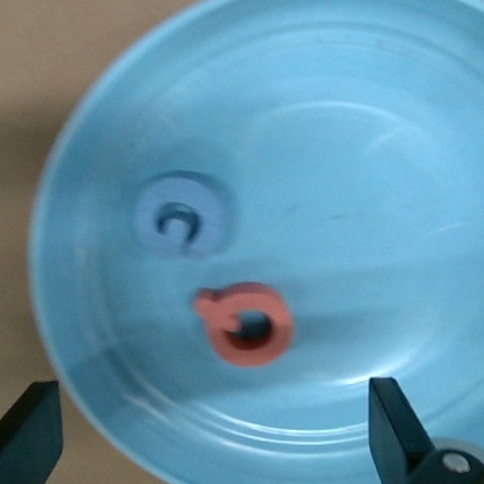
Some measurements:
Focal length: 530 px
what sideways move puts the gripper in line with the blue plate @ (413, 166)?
Best guess: 2.7in right.
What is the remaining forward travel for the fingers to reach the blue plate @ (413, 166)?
Approx. 1.1in.
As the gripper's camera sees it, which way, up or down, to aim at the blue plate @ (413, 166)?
Move the hand up.
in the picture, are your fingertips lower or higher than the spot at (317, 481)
The fingertips are higher in the picture.
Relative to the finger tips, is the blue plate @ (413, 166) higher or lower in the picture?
The blue plate @ (413, 166) is higher in the picture.
